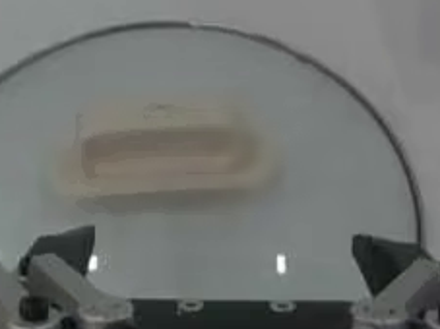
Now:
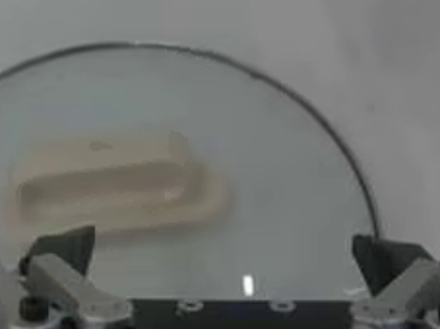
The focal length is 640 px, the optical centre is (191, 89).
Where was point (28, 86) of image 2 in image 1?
[85, 57]
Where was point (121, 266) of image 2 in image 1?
[172, 225]
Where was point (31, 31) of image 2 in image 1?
[88, 8]
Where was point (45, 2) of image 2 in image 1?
out of view
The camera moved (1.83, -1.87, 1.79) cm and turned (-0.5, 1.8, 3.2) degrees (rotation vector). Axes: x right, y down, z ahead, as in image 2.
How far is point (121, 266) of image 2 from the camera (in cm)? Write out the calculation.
Same point in image 1: (172, 225)
Lens distortion: small
Without the rotation = (172, 225) rotated by (0.5, -1.8, -3.2) degrees = (159, 221)
Parallax in y = 221 - 266 = -45 px
Pixels from centre = 221 - 89 = 132 px
Depth = (focal length · move down - pixels from centre · move ahead) / parallax = (640 · (-1.87) - 132 · 1.79) / (-45) = (-1196.8 - 236.28) / (-45) = -1433.08 / (-45) = 31.8 cm
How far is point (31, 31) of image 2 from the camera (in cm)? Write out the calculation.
Same point in image 1: (88, 8)
Lens distortion: small
Without the rotation = (88, 8) rotated by (0.5, -1.8, -3.2) degrees = (63, 8)
Parallax in x = 63 - 31 = 32 px
Pixels from centre = 63 - 191 = -128 px
Depth = (focal length · move right - pixels from centre · move ahead) / parallax = (640 · 1.83 - (-128) · 1.79) / 32 = (1171.2 - (-229.12)) / 32 = 1400.32 / 32 = 43.8 cm
